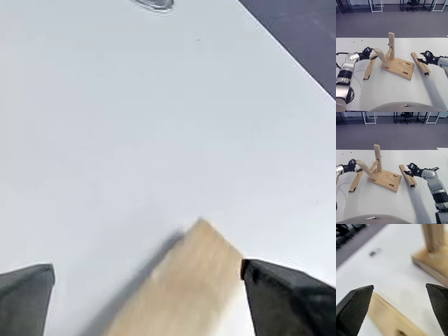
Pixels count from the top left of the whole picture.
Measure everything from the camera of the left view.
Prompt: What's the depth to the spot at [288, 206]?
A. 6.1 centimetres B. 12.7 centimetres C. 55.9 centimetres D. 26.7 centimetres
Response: D

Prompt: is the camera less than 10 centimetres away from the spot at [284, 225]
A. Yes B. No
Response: B

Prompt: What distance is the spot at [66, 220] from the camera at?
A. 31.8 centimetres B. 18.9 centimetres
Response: B

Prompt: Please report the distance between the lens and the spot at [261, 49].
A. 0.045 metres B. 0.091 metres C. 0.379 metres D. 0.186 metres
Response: C

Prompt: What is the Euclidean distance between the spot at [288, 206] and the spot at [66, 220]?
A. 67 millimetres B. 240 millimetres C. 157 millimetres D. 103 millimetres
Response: C

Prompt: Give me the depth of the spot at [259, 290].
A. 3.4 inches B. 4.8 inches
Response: A

